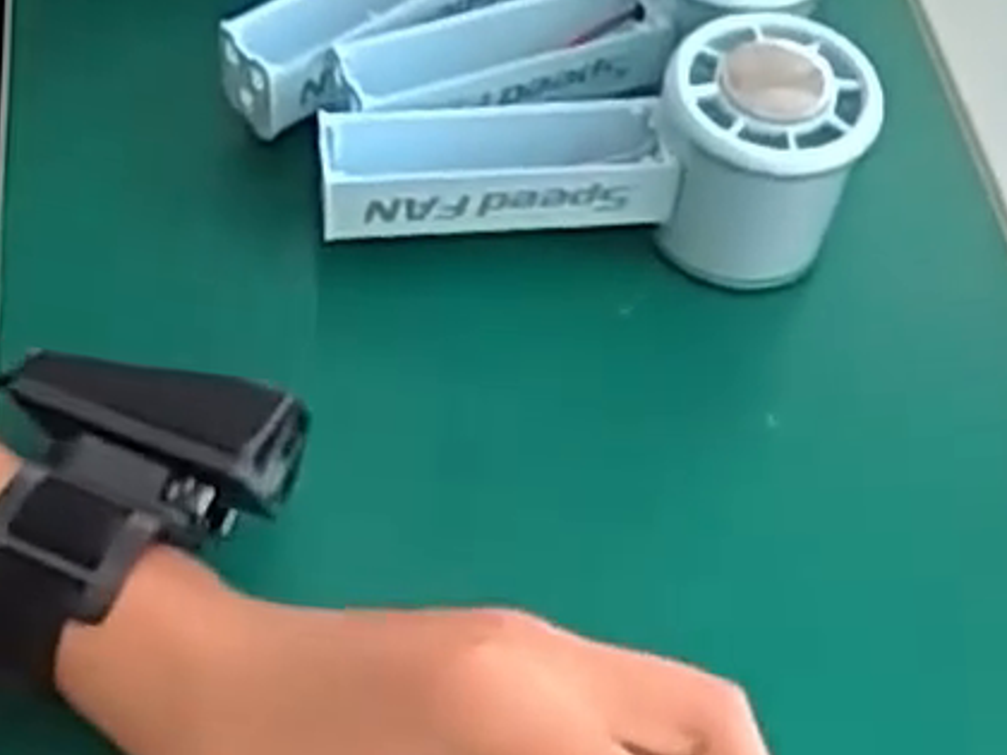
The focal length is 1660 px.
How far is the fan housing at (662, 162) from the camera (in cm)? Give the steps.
Edge pixels: (318, 139), (879, 139)
Actual span ≈ 15.8 cm
Span in pixels = 879 - 318 = 561 px
Distance = focal length * actual span / span in pixels = 1660 * 15.8 / 561 = 46.8 cm
